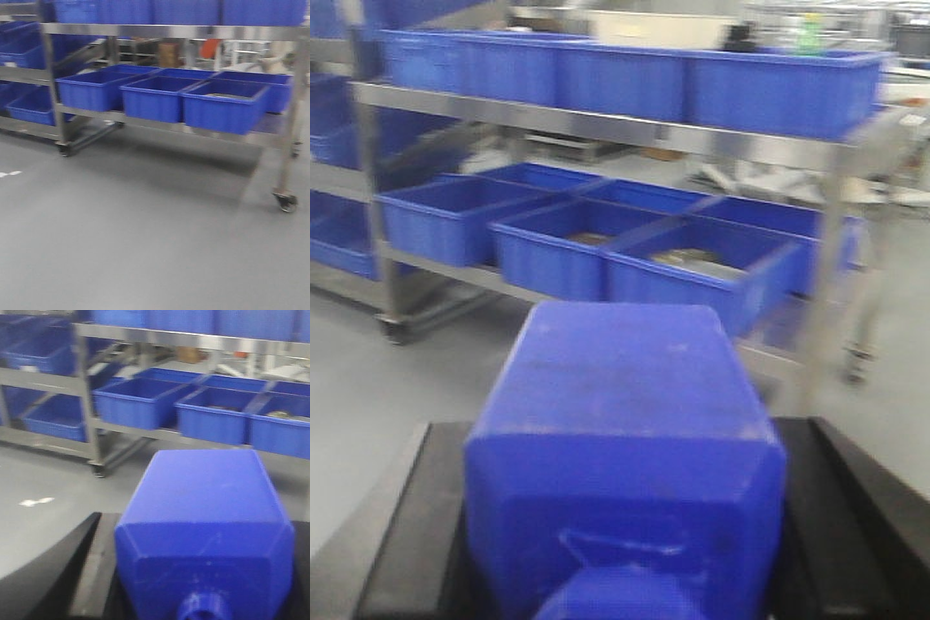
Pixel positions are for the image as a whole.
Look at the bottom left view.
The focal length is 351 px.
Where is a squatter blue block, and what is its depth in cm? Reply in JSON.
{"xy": [203, 502], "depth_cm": 9.5}
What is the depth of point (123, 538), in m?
0.084
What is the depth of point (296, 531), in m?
0.102
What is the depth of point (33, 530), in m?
1.771
